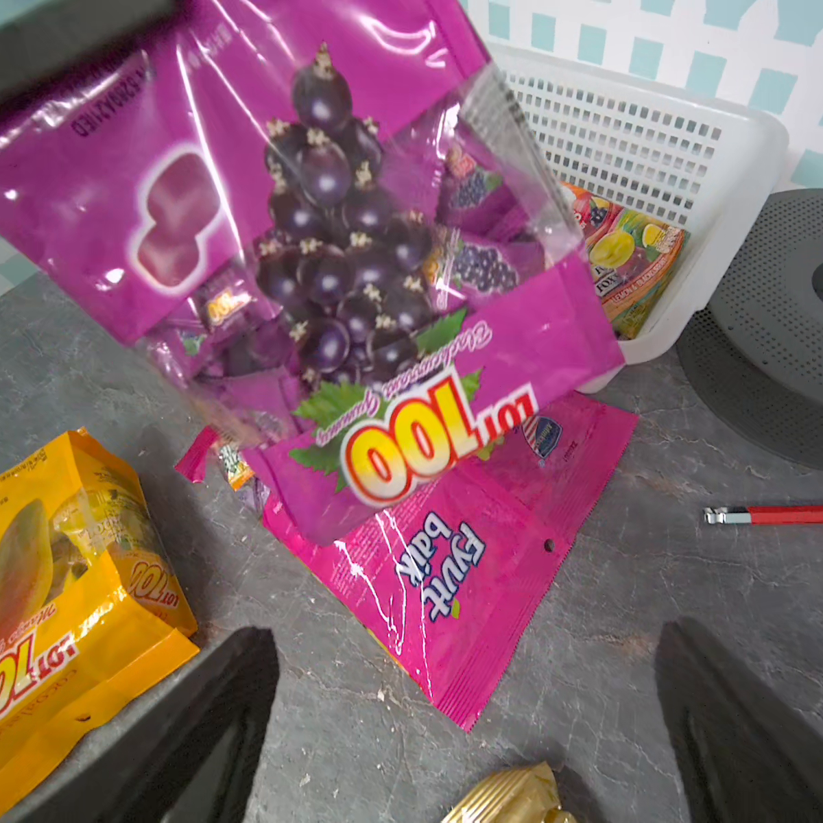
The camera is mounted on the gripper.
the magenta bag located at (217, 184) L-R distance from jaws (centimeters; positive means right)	-7.3
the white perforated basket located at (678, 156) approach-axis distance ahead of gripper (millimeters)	395
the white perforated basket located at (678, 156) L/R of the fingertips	right
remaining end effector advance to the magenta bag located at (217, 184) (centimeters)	8.2
